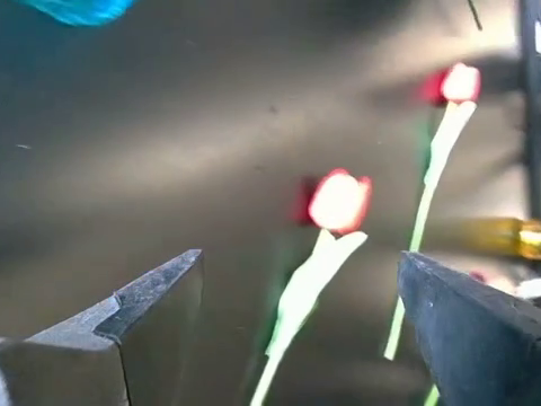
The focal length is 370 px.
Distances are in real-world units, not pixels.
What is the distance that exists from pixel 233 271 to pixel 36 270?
4.43 inches

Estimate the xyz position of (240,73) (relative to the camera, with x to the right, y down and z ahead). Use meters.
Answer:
(-0.019, -0.083, 0.235)

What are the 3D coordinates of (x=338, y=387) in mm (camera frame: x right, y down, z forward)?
(61, 166, 325)

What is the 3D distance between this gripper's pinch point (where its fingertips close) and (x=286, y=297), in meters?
0.168

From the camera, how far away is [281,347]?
0.258 metres

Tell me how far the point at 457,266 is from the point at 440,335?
1.446 feet

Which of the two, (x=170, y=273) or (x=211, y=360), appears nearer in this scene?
(x=170, y=273)

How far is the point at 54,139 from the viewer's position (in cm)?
17.1

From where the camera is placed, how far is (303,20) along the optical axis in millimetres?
267

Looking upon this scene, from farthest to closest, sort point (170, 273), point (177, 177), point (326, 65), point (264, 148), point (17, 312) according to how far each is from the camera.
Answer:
point (326, 65), point (264, 148), point (177, 177), point (17, 312), point (170, 273)

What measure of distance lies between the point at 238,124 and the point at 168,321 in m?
0.177

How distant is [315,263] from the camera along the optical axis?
270 millimetres

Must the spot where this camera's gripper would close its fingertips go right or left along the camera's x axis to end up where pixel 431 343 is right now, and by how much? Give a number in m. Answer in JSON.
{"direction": "right", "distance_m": 0.028}

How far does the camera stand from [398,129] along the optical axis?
358 mm

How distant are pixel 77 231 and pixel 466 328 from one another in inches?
6.77

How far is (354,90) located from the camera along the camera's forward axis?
31.1cm

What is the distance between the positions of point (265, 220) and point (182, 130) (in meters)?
0.085

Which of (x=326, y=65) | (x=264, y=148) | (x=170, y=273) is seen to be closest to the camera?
(x=170, y=273)

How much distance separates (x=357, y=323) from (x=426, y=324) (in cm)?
26.2

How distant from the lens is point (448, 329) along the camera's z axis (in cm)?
8.1

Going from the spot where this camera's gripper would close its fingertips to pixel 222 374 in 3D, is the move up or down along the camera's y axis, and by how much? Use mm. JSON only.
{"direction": "down", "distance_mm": 94}

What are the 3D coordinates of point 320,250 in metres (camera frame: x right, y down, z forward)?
(0.038, 0.036, 0.277)

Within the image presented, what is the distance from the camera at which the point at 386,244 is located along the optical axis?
35.8 centimetres

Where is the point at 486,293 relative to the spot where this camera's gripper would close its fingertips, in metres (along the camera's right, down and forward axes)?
(0.034, -0.001, -0.034)

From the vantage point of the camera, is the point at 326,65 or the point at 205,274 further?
the point at 326,65

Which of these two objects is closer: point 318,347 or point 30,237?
point 30,237

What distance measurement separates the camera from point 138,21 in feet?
0.628
